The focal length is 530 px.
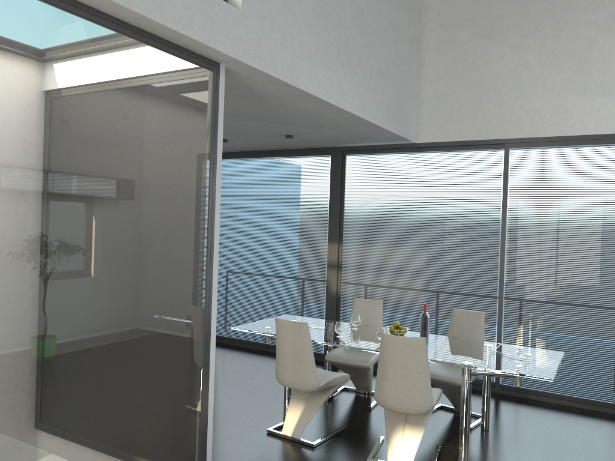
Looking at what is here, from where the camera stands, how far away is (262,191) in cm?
722

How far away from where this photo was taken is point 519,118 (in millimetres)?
5575

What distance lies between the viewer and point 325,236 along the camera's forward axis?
22.0 ft

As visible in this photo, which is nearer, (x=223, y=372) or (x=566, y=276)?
(x=566, y=276)

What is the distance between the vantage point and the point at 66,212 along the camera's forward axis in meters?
2.44

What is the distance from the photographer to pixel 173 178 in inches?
119

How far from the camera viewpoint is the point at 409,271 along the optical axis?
6.16 m

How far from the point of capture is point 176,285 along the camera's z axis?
3.08 m

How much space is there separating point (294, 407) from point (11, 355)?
8.50ft

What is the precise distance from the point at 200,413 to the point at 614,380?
4065 millimetres

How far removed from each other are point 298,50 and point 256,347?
4495 mm

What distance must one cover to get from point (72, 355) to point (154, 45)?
5.40 feet

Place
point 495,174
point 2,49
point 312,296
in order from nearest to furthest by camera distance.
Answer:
point 2,49, point 495,174, point 312,296

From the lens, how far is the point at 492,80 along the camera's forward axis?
18.7 ft

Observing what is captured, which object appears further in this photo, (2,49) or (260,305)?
(260,305)

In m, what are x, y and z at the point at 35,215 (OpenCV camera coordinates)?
(-1.18, -0.06, 2.31)

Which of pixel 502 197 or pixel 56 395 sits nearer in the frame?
pixel 56 395

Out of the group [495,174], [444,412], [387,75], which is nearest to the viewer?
[444,412]

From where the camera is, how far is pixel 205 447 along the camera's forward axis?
3.34m

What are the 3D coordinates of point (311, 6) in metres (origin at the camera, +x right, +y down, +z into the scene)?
(0.03, -1.67, 3.98)

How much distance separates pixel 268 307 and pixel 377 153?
2511 millimetres

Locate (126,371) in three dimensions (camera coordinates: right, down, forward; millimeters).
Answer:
(-945, 735, 2778)

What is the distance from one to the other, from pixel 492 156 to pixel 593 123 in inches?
38.9
